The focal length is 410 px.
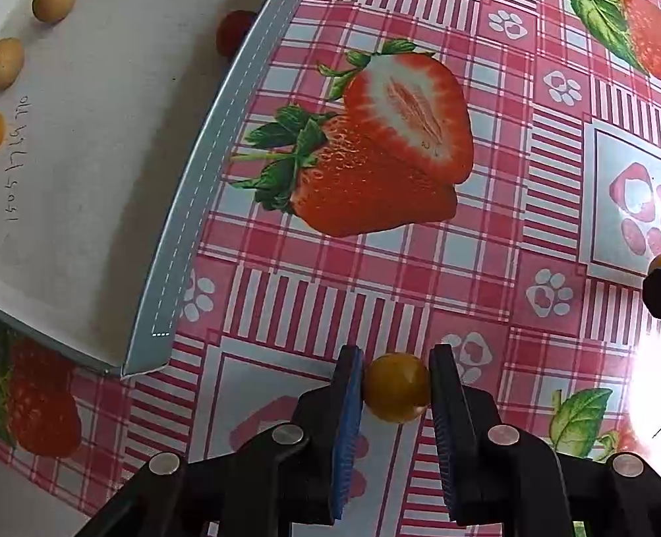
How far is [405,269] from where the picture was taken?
0.136 meters

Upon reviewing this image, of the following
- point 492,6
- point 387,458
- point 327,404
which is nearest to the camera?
point 327,404

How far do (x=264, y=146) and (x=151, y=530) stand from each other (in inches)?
4.94

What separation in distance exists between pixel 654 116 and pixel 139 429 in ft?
0.875

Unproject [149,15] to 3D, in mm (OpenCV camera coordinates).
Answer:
(-91, -115, 151)

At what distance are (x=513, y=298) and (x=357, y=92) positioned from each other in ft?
0.320

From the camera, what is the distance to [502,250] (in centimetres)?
13.7

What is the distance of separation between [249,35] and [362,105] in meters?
0.052

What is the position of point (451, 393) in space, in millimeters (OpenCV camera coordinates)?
(28, 30, 91)

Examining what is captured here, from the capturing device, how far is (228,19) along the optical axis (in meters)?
0.134

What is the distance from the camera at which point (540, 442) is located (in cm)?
6.9

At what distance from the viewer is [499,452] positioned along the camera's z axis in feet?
0.227

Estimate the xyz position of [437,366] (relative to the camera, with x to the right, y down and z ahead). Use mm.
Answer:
(28, 27, 105)

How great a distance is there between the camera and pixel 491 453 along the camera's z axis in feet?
0.230

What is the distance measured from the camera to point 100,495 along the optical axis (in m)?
0.124

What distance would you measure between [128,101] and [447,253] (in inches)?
5.57

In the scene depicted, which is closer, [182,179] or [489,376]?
[182,179]

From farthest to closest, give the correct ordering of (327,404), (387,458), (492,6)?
(492,6), (387,458), (327,404)

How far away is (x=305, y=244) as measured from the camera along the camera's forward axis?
0.138 metres

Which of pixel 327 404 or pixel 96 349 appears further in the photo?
pixel 96 349

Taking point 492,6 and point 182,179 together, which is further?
point 492,6

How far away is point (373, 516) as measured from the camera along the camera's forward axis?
4.82 inches

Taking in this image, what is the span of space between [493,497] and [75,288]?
15.1 centimetres
